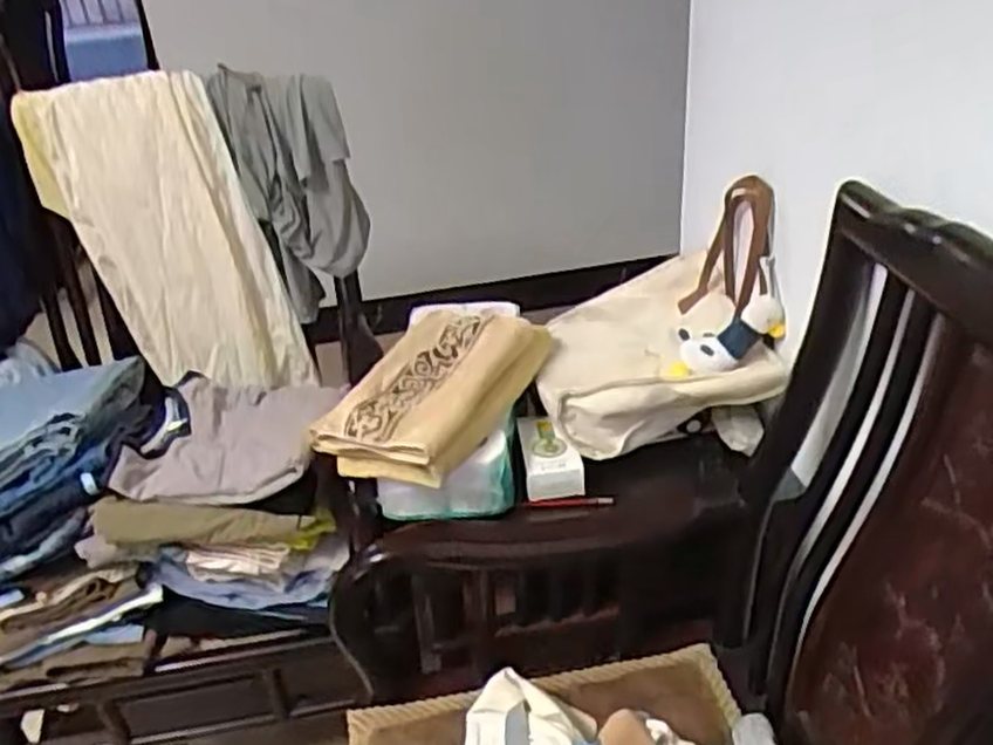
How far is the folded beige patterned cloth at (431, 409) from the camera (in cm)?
124.6
